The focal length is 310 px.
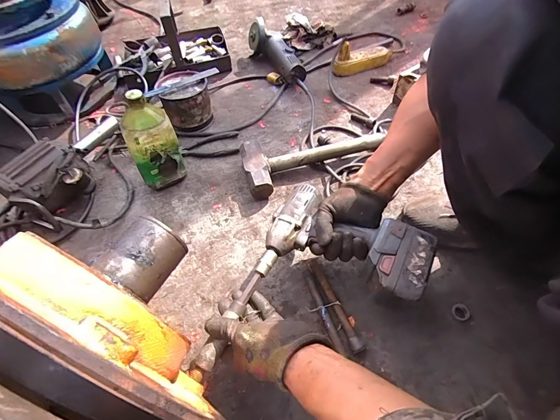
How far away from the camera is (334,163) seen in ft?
2.329

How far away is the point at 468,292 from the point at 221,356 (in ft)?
1.353

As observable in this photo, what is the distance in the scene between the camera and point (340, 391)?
0.871 feet

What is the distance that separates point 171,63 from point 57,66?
0.279 meters

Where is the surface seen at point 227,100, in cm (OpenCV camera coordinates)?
(-14.9, -31.2, 87.7)

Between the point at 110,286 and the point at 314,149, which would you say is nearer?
the point at 110,286

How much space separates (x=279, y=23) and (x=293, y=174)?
0.720 m

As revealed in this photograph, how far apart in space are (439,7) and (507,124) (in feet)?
3.699

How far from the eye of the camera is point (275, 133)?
772 mm

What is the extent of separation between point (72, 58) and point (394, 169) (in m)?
0.815

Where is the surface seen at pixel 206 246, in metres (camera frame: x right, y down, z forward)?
(-0.144, 0.071, 0.602)

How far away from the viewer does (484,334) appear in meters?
0.476

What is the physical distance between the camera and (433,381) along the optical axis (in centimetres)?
44.8

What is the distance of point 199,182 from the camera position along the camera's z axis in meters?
0.700

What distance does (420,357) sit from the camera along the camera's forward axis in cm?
46.7

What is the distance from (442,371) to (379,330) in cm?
10.0

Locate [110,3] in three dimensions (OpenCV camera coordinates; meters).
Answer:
(-0.720, -0.879, 1.310)

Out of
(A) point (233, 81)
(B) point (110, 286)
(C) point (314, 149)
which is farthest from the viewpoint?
(A) point (233, 81)

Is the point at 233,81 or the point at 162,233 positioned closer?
the point at 162,233

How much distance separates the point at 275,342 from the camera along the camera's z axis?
0.344m

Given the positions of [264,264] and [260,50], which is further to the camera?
[260,50]

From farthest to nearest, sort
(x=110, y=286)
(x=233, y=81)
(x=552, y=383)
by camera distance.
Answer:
(x=233, y=81), (x=552, y=383), (x=110, y=286)

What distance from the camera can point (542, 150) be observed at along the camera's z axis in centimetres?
22.4
